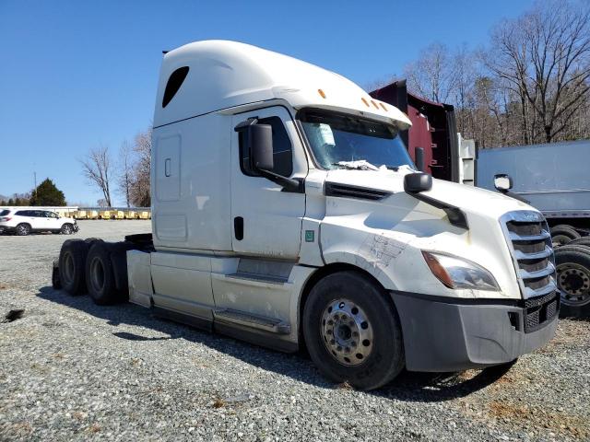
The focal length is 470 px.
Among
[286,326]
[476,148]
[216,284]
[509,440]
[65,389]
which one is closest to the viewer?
[509,440]

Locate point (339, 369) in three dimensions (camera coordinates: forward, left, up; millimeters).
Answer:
(3857, -370, -1232)

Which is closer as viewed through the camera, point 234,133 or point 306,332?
point 306,332

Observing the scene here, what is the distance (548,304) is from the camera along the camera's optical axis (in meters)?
3.81

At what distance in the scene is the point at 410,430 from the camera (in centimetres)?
304

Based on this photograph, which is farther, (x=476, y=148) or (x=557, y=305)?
(x=476, y=148)

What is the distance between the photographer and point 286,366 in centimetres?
441

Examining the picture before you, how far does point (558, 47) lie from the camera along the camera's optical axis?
32.2 metres

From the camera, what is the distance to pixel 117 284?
7211 mm

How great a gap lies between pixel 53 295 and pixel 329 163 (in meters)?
6.56

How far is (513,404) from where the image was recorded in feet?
11.5

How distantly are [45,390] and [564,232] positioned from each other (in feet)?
38.3

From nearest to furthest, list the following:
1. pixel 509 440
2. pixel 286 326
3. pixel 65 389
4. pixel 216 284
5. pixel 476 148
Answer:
1. pixel 509 440
2. pixel 65 389
3. pixel 286 326
4. pixel 216 284
5. pixel 476 148

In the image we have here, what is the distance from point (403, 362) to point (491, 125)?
38.8 m

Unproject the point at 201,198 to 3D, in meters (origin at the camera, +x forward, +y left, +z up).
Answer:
(5.44, 1.09, 0.26)

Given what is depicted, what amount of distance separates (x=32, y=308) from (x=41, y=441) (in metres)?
4.83

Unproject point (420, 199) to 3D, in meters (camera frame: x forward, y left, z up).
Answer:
(3.66, -0.99, 0.17)

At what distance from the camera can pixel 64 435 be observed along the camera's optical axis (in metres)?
2.87

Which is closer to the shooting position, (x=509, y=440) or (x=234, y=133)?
(x=509, y=440)

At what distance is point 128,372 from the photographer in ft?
12.9

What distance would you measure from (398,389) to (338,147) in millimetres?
2263

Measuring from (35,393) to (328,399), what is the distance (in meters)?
2.18

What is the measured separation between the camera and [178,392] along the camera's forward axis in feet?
11.6
